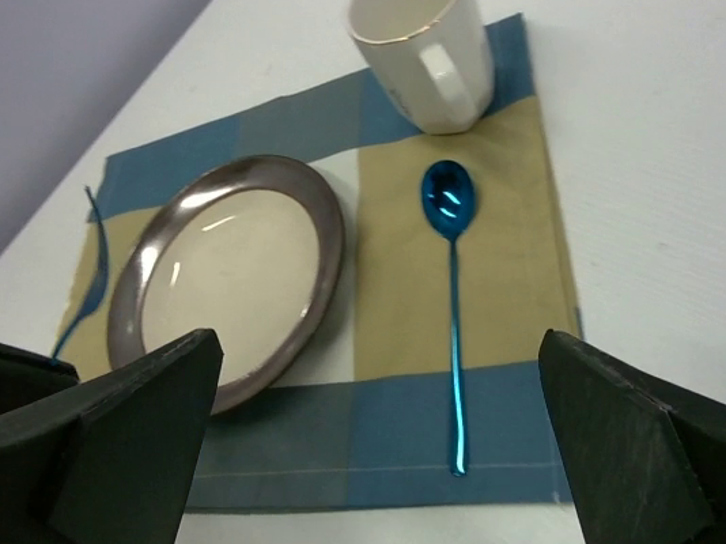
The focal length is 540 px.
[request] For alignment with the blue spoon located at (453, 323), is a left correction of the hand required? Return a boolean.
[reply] False
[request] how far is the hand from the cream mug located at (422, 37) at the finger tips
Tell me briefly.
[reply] 9.3 inches in a straight line.
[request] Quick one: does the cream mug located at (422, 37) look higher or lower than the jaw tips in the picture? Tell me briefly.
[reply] The cream mug located at (422, 37) is higher in the picture.
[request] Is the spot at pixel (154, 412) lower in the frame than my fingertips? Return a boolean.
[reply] True.
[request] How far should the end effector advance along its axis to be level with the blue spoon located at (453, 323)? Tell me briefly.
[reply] Estimated 4.6 inches.
